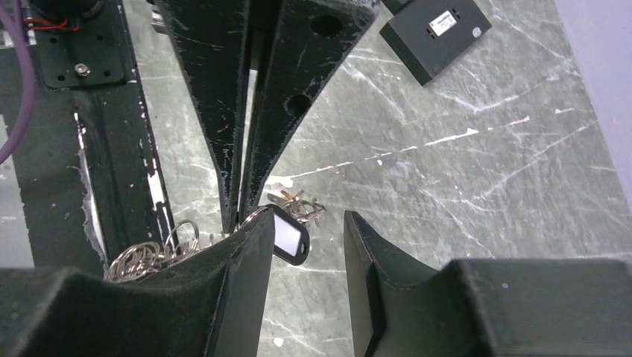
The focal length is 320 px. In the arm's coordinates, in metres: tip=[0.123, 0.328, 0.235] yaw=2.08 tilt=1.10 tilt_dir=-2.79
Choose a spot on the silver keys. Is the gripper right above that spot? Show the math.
Silver keys: pixel (298, 203)
Where the gripper would land: (262, 233)
Offset right in the picture: about 0.041 m
Offset up in the picture: about 0.034 m
Picture right, in the arm's axes = (cos(yaw), sin(yaw)) = (cos(2.08), sin(2.08)) = (-0.487, 0.873)
Picture up, in the arm's axes = (-sin(yaw), cos(yaw)) = (-0.873, -0.487)
Move = offset right * picture right + offset up * picture up = 0.041 * (-0.487, 0.873) + 0.034 * (-0.873, -0.487) = (-0.050, 0.019) m
Target = tip + move = (0.123, 0.328) + (-0.050, 0.019) = (0.073, 0.347) m
Length of the move = sqrt((-0.050)^2 + 0.019^2) = 0.053 m
Lined up (within 0.02 m)? 0.053 >= 0.02, so no
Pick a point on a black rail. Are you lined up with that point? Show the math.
Black rail: pixel (112, 187)
Where the gripper would land: (262, 233)
Offset right in the picture: about -0.152 m
Offset up in the picture: about 0.044 m
Picture right, in the arm's axes = (cos(yaw), sin(yaw)) = (cos(2.08), sin(2.08)) = (-0.487, 0.873)
Picture up, in the arm's axes = (-sin(yaw), cos(yaw)) = (-0.873, -0.487)
Move = offset right * picture right + offset up * picture up = -0.152 * (-0.487, 0.873) + 0.044 * (-0.873, -0.487) = (0.036, -0.154) m
Target = tip + move = (0.123, 0.328) + (0.036, -0.154) = (0.159, 0.174) m
Length of the move = sqrt(0.036^2 + (-0.154)^2) = 0.158 m
Lined up (within 0.02 m)? 0.158 >= 0.02, so no
